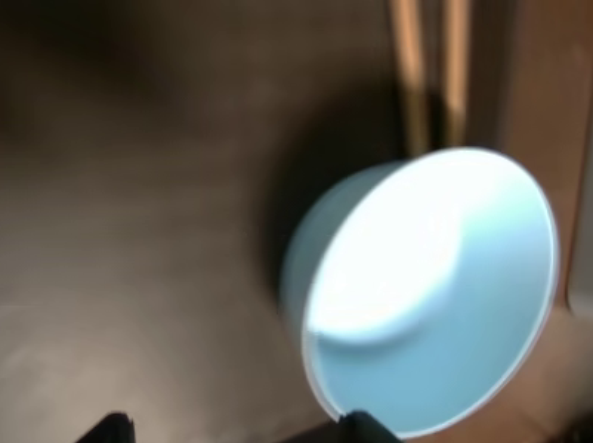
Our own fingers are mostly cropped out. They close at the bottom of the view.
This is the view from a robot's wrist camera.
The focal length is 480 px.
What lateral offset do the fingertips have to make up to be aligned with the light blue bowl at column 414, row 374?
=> Centering the tool tip on the light blue bowl at column 414, row 374 calls for a sideways translation of 8.7 centimetres right.
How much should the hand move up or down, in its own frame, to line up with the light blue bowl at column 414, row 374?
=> In the end effector's frame, the vertical correction needed to align with the light blue bowl at column 414, row 374 is 7.4 centimetres down.
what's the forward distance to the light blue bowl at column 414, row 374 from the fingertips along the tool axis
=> The gripper's remaining advance to be level with the light blue bowl at column 414, row 374 is 11.1 centimetres.
